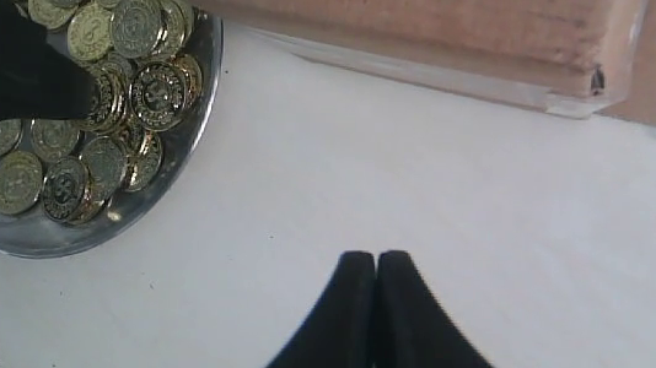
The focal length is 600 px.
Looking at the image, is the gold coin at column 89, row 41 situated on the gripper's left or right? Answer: The answer is left.
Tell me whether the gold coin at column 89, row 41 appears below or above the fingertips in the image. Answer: In the image, the gold coin at column 89, row 41 is above the fingertips.
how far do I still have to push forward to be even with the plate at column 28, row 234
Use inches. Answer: Around 6.9 in to go.
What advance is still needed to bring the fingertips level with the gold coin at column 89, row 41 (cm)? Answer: It's 21.7 cm.
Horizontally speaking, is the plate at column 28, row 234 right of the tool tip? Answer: No
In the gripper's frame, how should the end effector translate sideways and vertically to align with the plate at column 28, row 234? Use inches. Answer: It's 6.8 in to the left and 3.5 in down.
